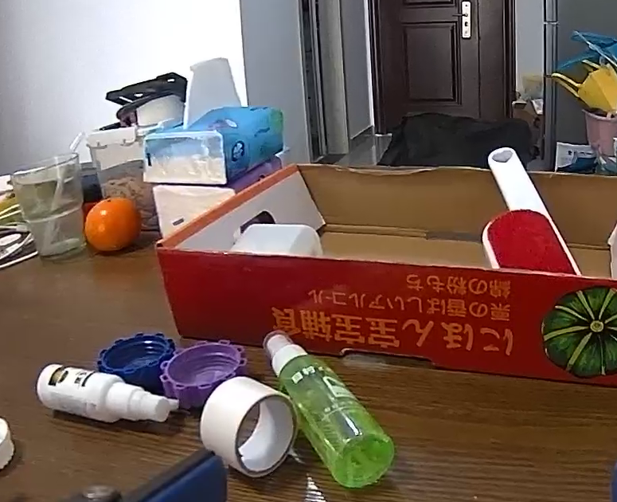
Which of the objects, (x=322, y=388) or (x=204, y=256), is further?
(x=204, y=256)

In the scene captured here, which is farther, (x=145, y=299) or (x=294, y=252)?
(x=145, y=299)

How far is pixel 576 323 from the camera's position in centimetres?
29.8

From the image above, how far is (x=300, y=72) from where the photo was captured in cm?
359.6

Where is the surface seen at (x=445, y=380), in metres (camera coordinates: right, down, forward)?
(0.080, 0.076, 0.336)

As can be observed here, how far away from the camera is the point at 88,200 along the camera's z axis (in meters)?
0.719

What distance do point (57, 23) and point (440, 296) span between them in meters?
3.474

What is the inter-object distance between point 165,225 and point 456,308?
1.256 feet

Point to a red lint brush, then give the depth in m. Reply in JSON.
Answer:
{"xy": [528, 229], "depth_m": 0.400}

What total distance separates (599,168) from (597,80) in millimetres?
411

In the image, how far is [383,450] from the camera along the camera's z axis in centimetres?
26.0

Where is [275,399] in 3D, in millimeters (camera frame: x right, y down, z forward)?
(-17, 71, 281)

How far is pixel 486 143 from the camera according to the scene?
173.9 cm

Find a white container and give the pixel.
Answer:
[277, 241]

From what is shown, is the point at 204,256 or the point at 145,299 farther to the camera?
the point at 145,299

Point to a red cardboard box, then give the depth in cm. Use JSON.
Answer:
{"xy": [420, 320], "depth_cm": 33.9}

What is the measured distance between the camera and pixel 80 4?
3.004 meters

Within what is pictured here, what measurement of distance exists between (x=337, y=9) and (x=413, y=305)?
411.3cm

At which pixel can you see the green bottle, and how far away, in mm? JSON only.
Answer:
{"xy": [333, 416], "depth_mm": 274}

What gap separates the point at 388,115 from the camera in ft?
16.215

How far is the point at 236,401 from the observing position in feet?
0.891
